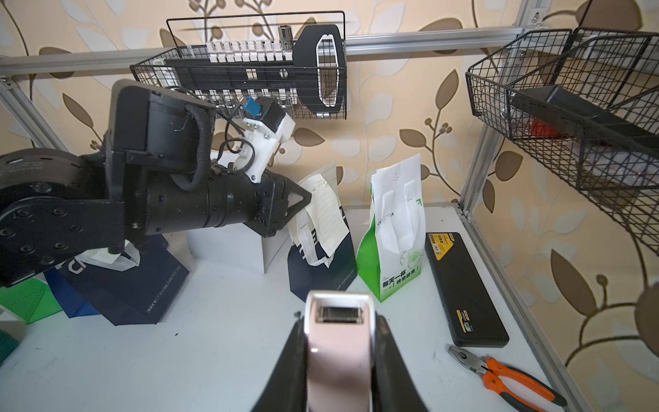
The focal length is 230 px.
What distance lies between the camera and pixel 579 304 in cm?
36.2

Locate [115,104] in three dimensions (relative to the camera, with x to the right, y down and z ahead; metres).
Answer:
(-0.166, -0.068, 0.174)

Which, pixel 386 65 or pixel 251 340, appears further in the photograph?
pixel 386 65

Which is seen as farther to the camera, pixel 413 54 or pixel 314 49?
pixel 413 54

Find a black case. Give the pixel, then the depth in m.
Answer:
(463, 285), 0.491 m

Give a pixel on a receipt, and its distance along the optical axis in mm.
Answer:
(326,217), 448 mm

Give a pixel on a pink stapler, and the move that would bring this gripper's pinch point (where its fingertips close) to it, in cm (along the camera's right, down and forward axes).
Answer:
(338, 352), offset (0.0, -0.7, -2.4)

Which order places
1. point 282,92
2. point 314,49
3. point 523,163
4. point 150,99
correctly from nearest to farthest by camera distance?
point 150,99 < point 314,49 < point 282,92 < point 523,163

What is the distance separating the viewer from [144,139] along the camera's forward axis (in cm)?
18.7

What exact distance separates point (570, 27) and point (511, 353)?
20.39 inches

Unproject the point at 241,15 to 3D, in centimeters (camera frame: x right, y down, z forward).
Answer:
(-19.8, -36.8, 48.8)

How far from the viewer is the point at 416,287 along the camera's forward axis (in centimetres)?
51.4

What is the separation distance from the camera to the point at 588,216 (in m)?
0.345

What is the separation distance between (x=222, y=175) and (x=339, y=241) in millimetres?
271

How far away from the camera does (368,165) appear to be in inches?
26.76

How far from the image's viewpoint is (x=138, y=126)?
183mm

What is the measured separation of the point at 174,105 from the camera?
0.624 feet

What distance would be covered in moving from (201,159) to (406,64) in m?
0.508

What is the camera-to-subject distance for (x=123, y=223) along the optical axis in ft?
0.644

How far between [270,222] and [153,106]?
0.166 metres
